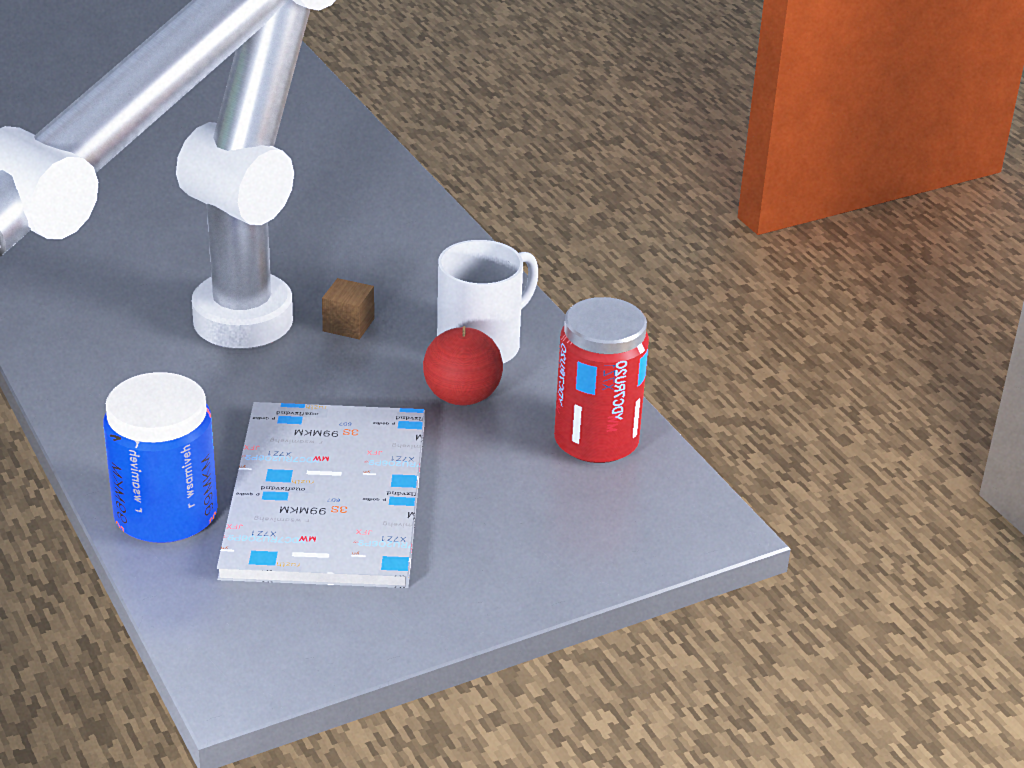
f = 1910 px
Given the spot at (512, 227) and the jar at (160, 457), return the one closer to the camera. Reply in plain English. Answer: Looking at the spot at (512, 227) and the jar at (160, 457), the camera sits closer to the jar at (160, 457).
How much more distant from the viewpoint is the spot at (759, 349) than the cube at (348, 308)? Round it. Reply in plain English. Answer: Subtracting the depth of the cube at (348, 308) from that of the spot at (759, 349) gives 5 feet.
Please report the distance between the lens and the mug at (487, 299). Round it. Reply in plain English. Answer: Relative to the camera, the mug at (487, 299) sits at a depth of 6 feet.
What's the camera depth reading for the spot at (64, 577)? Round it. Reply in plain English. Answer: From where the picture was taken, the spot at (64, 577) is about 9 feet away.
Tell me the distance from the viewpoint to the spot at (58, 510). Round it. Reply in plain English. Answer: The distance from the camera to the spot at (58, 510) is 10 feet.
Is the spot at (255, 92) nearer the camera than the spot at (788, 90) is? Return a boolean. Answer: True
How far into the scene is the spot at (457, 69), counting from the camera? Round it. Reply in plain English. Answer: In this image, the depth of the spot at (457, 69) is roughly 14 feet.
